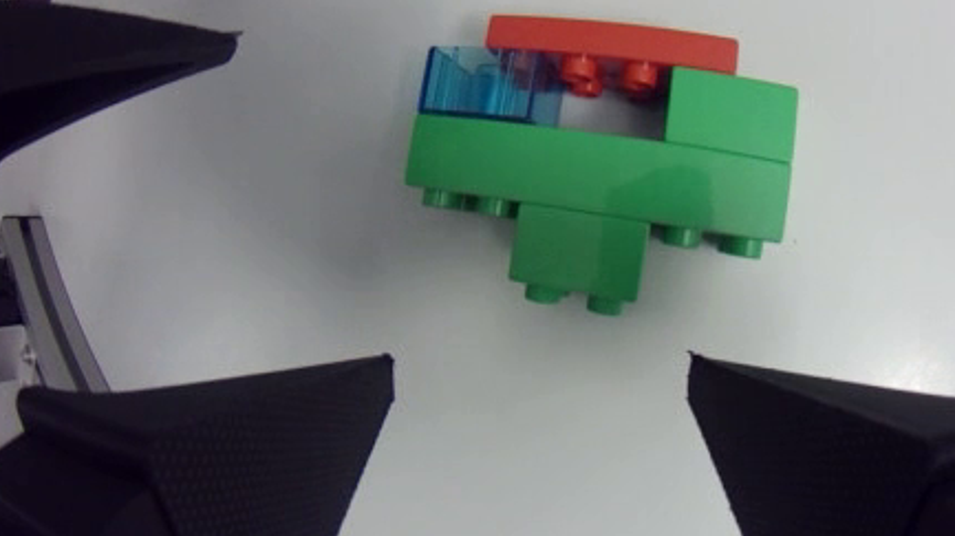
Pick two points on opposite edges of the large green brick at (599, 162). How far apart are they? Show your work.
Actual span ~ 1.8 cm
Edge pixels: (594, 212), (602, 136)
Apparent span = sqrt((602 - 594)**2 + (212 - 136)**2) = 76 px
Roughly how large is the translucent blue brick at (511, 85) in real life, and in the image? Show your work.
Actual span ~ 3.7 cm
Edge pixels: (424, 76), (560, 91)
Apparent span = sqrt((560 - 424)**2 + (91 - 76)**2) = 137 px
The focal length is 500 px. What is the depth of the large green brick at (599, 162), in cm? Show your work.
Depth = focal length * actual span / apparent span = 500 * 1.8 / 76 = 11.8 cm
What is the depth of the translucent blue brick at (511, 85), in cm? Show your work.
Depth = focal length * actual span / apparent span = 500 * 3.7 / 137 = 13.5 cm
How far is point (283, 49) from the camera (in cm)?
17.1
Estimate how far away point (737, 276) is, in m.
0.138
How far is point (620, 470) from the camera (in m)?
0.146
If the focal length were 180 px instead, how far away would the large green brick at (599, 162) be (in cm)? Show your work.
Depth = focal length * actual span / apparent span = 180 * 1.8 / 76 = 4.3 cm
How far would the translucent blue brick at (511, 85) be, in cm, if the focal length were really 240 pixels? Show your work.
Depth = focal length * actual span / apparent span = 240 * 3.7 / 137 = 6.5 cm
